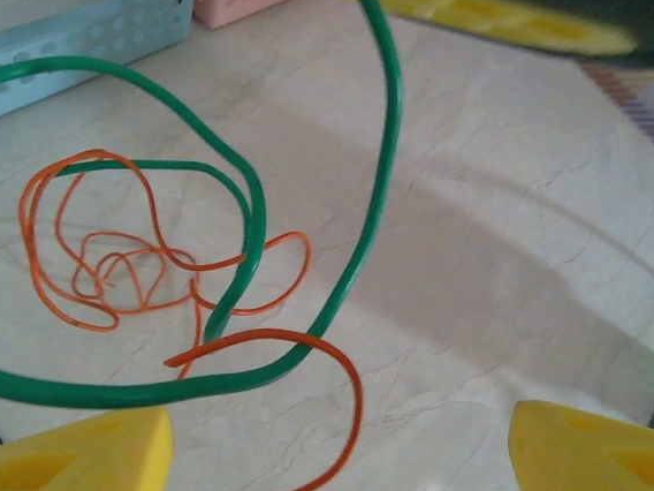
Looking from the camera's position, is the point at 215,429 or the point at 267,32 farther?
the point at 267,32

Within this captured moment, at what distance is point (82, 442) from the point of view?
73 mm

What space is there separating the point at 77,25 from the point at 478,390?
31.7cm

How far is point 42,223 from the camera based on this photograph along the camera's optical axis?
0.248m

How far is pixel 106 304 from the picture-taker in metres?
0.240

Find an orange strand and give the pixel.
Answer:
[358, 398]

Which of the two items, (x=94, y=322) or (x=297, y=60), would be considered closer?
(x=94, y=322)

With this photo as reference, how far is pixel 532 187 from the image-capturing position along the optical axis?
386 mm

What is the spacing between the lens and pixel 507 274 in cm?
33.5

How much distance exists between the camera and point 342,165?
331mm

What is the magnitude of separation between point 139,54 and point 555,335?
35.2 centimetres

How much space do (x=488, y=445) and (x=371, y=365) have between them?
0.089m

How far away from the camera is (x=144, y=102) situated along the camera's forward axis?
0.301 meters

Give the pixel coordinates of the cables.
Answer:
(119, 265)

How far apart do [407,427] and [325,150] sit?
7.68 inches

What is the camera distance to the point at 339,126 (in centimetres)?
34.6

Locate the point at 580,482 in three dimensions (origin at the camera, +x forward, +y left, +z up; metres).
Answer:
(0.067, -0.039, -0.036)

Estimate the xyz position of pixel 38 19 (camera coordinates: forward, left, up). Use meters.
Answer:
(0.217, 0.136, 0.107)

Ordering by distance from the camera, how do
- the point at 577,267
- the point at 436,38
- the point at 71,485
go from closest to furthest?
the point at 71,485 → the point at 577,267 → the point at 436,38
